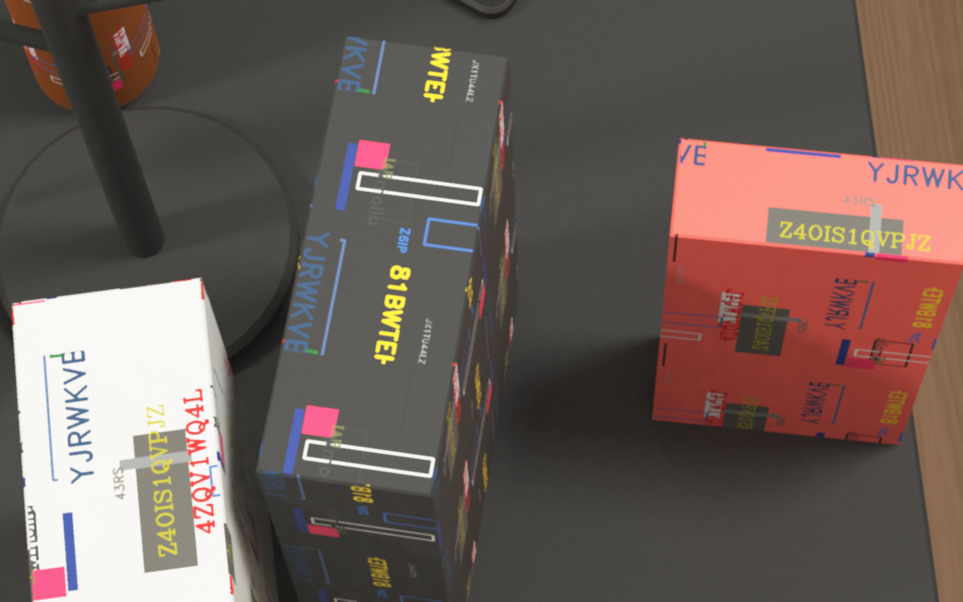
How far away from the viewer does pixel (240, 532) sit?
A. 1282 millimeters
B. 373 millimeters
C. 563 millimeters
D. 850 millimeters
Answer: D. 850 millimeters
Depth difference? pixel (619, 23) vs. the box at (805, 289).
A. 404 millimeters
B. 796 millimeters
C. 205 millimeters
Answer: C. 205 millimeters
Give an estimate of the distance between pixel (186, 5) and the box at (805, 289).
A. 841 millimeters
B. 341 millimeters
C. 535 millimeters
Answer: B. 341 millimeters
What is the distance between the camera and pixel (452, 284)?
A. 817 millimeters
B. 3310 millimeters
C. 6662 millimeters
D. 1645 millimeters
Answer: A. 817 millimeters
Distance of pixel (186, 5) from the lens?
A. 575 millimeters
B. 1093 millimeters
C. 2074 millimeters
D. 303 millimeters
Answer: B. 1093 millimeters
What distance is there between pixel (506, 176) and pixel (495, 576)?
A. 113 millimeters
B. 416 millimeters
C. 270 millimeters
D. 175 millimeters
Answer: D. 175 millimeters
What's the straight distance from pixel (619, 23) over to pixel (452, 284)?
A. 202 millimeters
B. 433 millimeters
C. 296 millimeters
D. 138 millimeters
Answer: C. 296 millimeters
